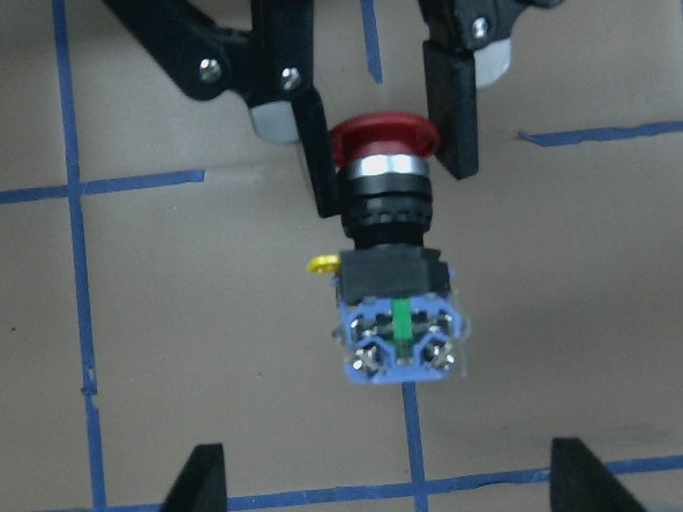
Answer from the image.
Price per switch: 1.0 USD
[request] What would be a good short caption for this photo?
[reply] Gripper holding a red push button switch
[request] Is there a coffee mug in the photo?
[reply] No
[request] Please give distance of the point at (x=42, y=459) from the button at (x=395, y=272). No need to be exact.
[reply] approximately 14 inches
[request] please estimate depth for the point at (x=28, y=495)
No need to be exact.
[reply] approximately 16 inches
[request] Camera-to-button at (x=395, y=272) range? No need to be exact.
[reply] approximately 7 inches
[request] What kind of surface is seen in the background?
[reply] A flat tan surface marked with blue lines
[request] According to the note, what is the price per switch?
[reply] 1.0 USD
